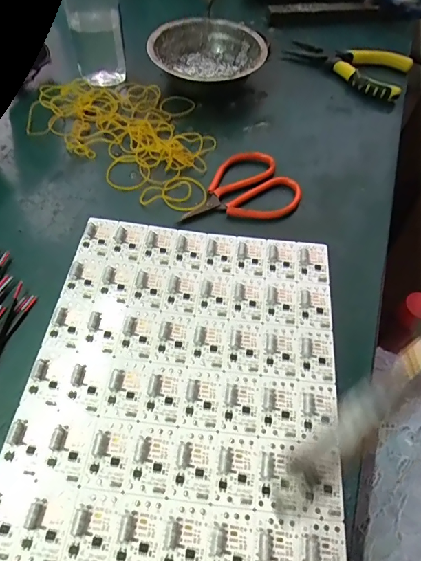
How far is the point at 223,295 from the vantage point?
11.80 inches

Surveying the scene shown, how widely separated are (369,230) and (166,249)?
0.180 metres

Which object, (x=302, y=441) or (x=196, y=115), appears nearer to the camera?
(x=302, y=441)

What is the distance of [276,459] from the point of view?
0.238 metres

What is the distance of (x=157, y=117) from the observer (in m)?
0.408

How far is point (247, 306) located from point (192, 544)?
15.6 centimetres

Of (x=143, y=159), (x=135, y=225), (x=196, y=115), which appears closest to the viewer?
(x=135, y=225)

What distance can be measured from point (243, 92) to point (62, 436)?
1.275 ft

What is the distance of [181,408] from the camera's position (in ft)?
0.829

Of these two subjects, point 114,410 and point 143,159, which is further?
point 143,159

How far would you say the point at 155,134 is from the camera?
0.388m

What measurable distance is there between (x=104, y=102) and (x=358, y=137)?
0.892 ft

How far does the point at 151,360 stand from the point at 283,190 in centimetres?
19.9

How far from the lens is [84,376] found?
0.845 ft

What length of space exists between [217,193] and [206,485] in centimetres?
23.6

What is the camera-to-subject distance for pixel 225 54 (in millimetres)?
455

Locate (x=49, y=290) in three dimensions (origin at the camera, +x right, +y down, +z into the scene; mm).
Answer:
(-123, 8, 295)

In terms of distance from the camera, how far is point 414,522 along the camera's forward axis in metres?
0.236

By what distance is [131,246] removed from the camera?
1.044 feet

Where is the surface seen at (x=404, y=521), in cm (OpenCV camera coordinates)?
(12.0, 15.0, 23.9)

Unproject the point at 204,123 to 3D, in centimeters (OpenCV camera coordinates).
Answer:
(-0.6, -16.9, 41.4)

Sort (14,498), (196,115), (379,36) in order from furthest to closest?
1. (379,36)
2. (196,115)
3. (14,498)

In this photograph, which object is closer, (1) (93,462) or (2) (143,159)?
(1) (93,462)
